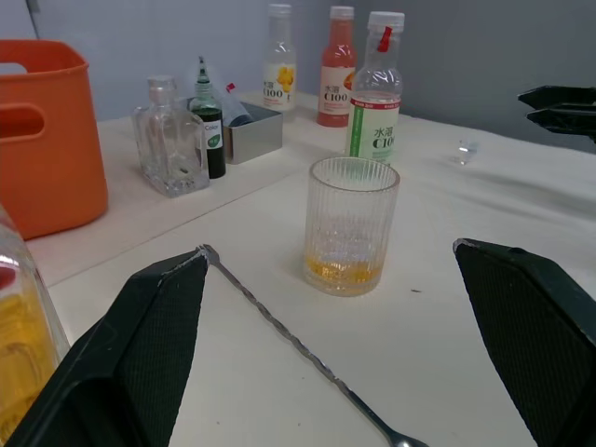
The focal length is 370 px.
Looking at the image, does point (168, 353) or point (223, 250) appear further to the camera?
point (223, 250)

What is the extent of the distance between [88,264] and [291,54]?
498 millimetres

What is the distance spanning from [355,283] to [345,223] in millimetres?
57

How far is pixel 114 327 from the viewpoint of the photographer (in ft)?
0.21

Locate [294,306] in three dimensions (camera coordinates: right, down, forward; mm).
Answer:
(-3, 66, 288)

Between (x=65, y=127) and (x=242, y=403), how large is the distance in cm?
27.0

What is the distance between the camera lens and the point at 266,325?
0.885ft

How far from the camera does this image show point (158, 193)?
44.0 centimetres

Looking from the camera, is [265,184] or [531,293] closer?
[531,293]

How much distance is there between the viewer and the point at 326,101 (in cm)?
66.3

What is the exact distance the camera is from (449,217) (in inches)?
16.32

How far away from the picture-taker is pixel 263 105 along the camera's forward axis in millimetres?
753

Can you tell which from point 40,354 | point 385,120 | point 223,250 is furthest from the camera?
point 385,120

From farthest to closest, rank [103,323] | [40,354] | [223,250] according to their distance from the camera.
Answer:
[223,250]
[40,354]
[103,323]

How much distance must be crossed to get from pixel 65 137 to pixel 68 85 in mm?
44

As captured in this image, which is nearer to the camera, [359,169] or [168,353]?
[168,353]

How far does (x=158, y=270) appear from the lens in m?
0.08

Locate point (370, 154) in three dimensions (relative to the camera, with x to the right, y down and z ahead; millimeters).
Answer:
(91, -87, 467)

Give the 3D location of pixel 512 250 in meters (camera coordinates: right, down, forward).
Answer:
(0.048, 0.006, 0.082)

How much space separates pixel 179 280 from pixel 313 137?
575 millimetres

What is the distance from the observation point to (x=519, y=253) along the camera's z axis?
8.0 centimetres

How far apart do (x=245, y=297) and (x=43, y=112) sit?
222mm

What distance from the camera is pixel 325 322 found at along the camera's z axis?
27.5cm
